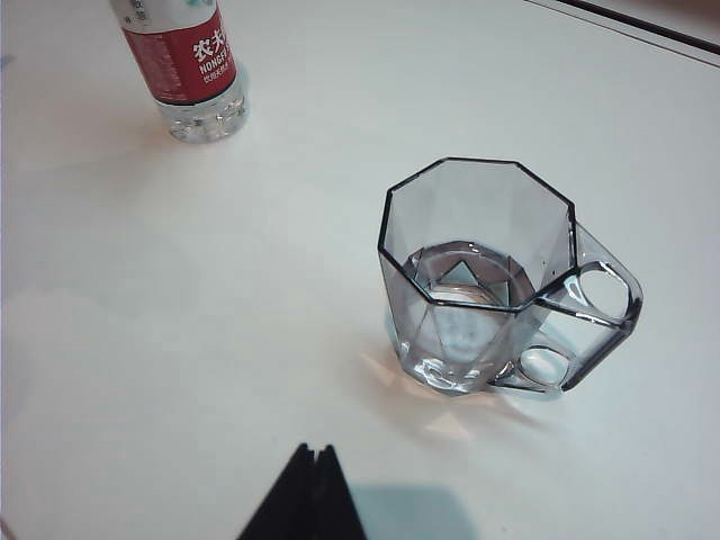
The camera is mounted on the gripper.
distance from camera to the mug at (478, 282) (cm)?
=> I'd estimate 29.0 centimeters.
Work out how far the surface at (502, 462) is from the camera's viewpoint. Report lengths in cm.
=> About 25.1 centimeters.
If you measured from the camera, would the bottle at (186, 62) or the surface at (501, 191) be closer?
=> It looks like the surface at (501, 191) is nearer.
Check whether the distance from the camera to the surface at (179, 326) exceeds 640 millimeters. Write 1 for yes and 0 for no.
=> 0
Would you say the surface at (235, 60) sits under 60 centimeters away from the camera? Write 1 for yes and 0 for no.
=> 1
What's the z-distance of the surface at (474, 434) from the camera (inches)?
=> Estimated at 10.2 inches.
